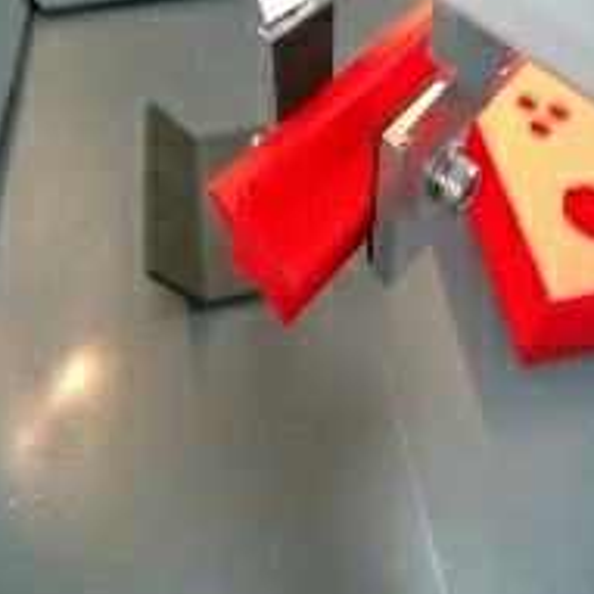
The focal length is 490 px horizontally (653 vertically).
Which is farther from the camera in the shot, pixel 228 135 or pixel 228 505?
pixel 228 135

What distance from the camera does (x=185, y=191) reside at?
33.5 centimetres

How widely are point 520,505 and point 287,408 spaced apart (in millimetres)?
129

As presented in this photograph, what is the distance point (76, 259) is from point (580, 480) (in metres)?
0.323

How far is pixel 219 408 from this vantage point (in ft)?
0.910

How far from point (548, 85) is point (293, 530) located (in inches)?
10.76

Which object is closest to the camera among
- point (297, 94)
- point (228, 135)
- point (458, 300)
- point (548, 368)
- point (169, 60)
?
point (297, 94)

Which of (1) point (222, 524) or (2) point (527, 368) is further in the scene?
(2) point (527, 368)

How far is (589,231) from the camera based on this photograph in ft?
0.926

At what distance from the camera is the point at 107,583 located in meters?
0.238

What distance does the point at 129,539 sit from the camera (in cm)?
24.7

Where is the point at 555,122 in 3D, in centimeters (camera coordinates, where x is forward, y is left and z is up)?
(30.3, -16.7, 8.5)

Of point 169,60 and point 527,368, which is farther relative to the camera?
point 169,60

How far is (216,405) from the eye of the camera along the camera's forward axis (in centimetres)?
27.8

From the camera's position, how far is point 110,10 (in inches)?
18.74

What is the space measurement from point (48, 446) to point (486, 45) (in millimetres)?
266

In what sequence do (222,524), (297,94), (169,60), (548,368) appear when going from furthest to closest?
1. (169,60)
2. (548,368)
3. (222,524)
4. (297,94)

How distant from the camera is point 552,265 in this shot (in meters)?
0.251

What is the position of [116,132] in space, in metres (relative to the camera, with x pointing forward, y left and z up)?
(0.392, 0.143, 0.098)

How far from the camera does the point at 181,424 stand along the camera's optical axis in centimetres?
27.4

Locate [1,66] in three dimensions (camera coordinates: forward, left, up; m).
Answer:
(0.415, 0.246, 0.144)

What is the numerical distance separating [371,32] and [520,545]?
35.0 cm

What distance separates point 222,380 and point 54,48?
0.318 m
